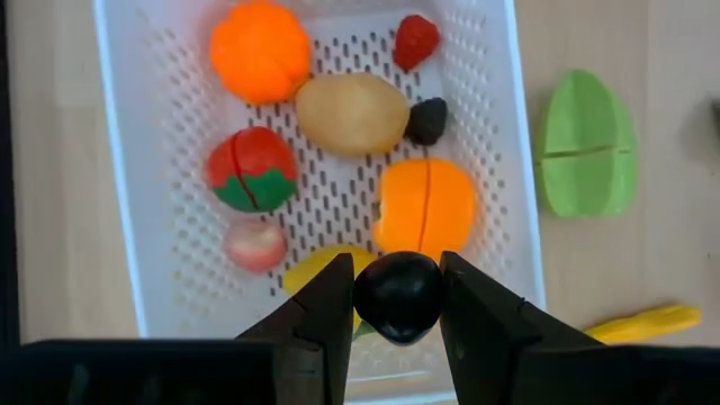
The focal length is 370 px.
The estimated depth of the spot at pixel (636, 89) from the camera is 0.205 m.
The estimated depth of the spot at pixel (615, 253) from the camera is 0.207 m.
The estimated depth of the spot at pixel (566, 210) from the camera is 0.182 m.
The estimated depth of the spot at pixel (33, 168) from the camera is 0.219 m.
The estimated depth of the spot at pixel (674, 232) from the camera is 0.206 m.
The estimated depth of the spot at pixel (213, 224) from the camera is 0.194 m.
